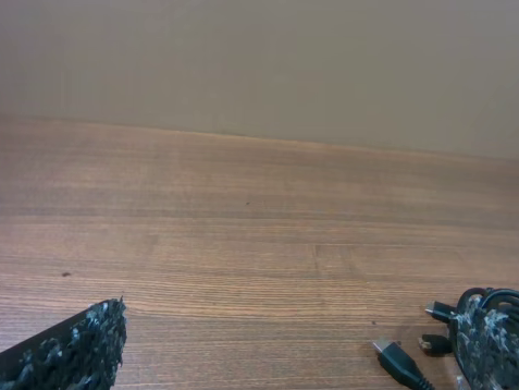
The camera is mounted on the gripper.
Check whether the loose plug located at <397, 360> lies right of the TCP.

Yes

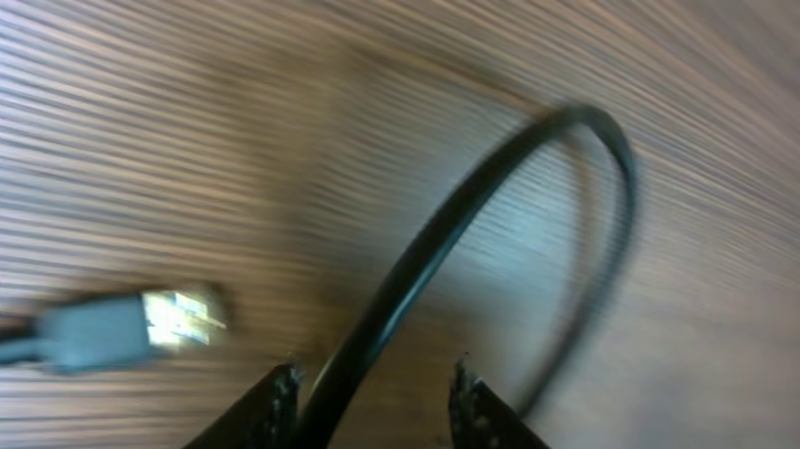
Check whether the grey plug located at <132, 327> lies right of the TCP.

No

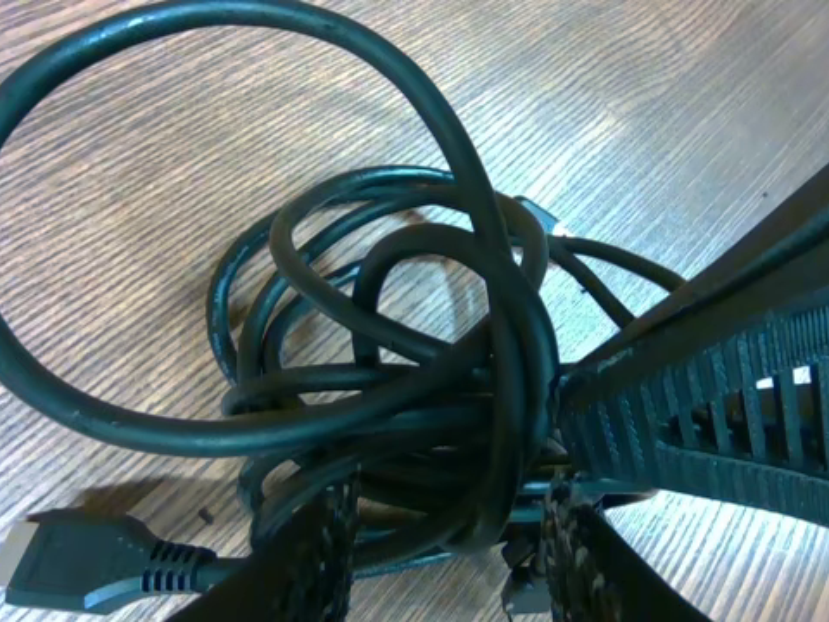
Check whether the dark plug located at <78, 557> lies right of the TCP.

No

